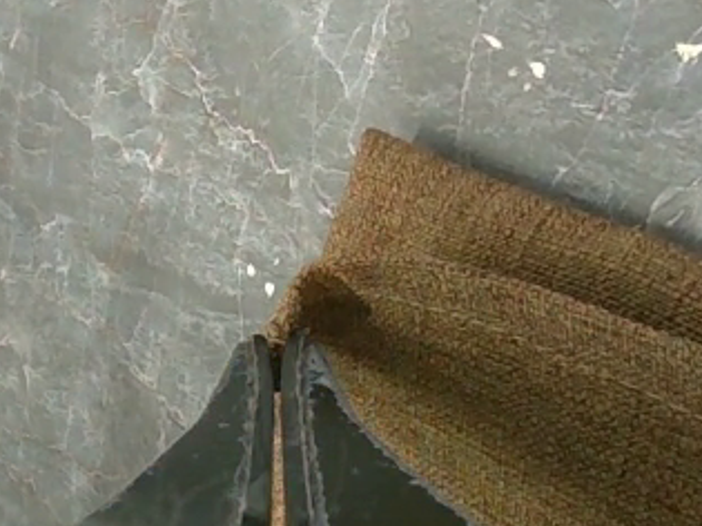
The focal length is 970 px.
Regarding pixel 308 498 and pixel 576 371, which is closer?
pixel 308 498

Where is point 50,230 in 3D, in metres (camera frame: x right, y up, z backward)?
(-0.087, 0.009, -0.274)

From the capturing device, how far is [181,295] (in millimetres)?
233

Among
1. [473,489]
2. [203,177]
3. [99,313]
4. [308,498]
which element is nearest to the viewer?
[308,498]

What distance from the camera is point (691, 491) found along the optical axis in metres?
0.140

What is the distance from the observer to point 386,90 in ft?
0.620

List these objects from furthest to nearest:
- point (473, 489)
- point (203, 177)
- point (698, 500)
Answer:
point (203, 177) > point (473, 489) > point (698, 500)

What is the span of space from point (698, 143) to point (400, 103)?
59 mm

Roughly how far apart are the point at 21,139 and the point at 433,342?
176 millimetres

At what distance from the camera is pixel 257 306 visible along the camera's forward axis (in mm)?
214

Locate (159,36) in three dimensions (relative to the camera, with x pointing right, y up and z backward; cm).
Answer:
(-4.8, 5.7, -23.8)

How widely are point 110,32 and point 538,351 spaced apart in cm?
15.8

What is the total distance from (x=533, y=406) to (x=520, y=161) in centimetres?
4.3

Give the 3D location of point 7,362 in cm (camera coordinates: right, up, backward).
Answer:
(-10.6, -3.1, -29.2)

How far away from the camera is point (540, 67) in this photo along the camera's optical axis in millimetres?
166

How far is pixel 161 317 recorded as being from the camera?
239 mm

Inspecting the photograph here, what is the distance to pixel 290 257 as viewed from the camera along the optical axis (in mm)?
207

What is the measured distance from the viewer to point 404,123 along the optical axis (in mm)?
185

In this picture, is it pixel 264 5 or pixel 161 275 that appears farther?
pixel 161 275

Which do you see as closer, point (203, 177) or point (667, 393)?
point (667, 393)

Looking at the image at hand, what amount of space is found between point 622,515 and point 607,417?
1.5 centimetres

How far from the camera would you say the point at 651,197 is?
15.3 centimetres
